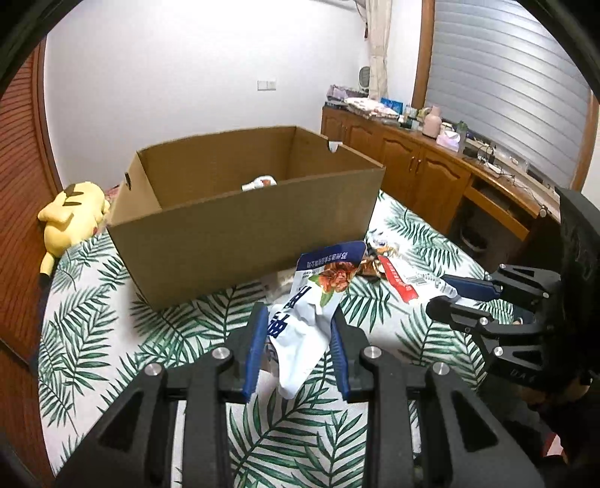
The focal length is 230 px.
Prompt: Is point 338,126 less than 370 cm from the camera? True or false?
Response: True.

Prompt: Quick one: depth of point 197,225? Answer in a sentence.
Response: The range from the camera to point 197,225 is 18.2 cm.

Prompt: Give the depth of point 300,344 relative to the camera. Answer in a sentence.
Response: Point 300,344 has a depth from the camera of 11.5 cm.

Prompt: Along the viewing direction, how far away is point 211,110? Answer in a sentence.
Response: Seen from the camera, point 211,110 lies at a depth of 155.9 cm.

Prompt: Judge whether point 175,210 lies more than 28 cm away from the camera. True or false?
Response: False.

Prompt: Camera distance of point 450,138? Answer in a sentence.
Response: From the viewpoint of this photo, point 450,138 is 112.1 cm away.

